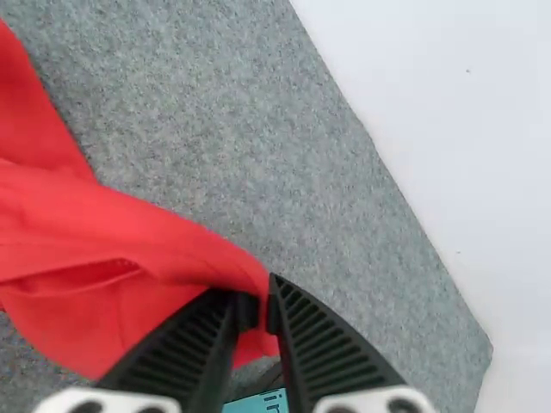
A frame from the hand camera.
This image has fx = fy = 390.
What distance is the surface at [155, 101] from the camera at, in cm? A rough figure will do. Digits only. 30
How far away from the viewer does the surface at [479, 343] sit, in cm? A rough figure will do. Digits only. 59
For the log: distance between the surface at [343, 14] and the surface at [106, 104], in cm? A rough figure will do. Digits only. 28
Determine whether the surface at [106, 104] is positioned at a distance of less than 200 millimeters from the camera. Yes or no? no
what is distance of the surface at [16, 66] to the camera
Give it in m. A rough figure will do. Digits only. 0.22
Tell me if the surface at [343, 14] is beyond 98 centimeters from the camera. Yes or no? no
